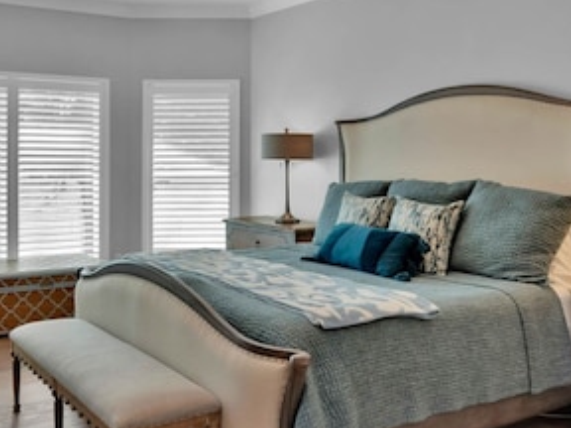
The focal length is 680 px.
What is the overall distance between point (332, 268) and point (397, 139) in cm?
142

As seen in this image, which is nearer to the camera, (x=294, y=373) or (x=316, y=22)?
(x=294, y=373)

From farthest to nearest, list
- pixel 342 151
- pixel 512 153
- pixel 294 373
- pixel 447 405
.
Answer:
1. pixel 342 151
2. pixel 512 153
3. pixel 447 405
4. pixel 294 373

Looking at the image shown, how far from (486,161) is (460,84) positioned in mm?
589

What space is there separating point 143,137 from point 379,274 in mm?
3107

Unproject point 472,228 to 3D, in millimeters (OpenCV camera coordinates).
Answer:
(998, 69, 3926)

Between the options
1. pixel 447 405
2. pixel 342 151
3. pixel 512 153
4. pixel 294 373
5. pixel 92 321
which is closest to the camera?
pixel 294 373

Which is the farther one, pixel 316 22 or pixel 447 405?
pixel 316 22

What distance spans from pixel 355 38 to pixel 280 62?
0.88 m

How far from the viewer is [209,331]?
273cm

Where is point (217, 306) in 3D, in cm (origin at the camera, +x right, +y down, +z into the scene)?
(-30, 39, 290)

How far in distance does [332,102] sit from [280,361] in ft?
11.3

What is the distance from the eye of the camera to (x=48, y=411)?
356 cm

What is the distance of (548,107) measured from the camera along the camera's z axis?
413cm

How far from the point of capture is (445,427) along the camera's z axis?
3094mm

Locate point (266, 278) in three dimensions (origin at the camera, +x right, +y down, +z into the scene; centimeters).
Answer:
(-10, 31, 336)

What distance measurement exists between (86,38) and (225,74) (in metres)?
1.32

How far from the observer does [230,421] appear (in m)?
2.60

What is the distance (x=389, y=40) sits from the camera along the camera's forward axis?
5.08m

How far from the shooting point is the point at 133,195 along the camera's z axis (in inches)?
241

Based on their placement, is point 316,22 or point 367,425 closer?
point 367,425

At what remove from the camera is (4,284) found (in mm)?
4850

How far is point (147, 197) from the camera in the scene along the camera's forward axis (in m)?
6.12
